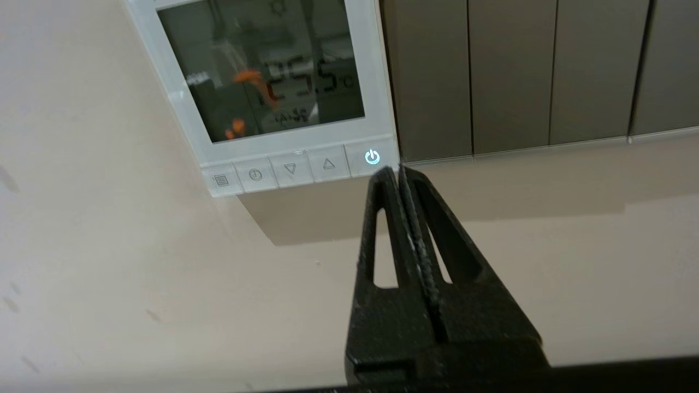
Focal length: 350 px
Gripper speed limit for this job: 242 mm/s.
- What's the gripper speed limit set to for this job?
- The gripper speed limit is 242 mm/s.
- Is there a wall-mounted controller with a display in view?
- Yes, a white-framed controller with a dark display is on the wall.
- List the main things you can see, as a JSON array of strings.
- ["wall controller with display", "row of buttons", "black gripper fingers", "grey-brown slatted panel", "pale wall"]
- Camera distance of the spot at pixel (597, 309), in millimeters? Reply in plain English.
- Around 196 mm.
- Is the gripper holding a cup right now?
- No, no cup there.
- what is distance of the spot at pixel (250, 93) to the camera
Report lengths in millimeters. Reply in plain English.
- It's roughly 127 mm from the lens.
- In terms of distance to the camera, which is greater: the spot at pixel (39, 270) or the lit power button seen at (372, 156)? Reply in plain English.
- The spot at pixel (39, 270) is the more distant one.
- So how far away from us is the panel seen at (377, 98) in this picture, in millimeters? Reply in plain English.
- The depth is 125 mm.
